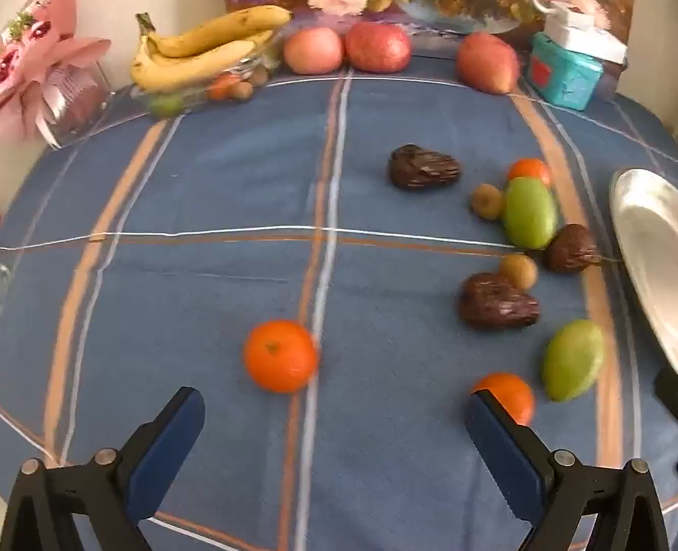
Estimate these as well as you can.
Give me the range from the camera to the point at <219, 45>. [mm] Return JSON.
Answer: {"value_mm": 285}
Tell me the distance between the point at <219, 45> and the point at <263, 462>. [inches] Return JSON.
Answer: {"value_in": 16.7}
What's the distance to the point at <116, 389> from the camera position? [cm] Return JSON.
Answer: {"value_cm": 18.1}
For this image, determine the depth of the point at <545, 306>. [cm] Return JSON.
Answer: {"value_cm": 18.3}
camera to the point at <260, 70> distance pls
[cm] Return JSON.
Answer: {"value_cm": 29.8}
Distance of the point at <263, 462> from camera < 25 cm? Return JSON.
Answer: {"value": true}
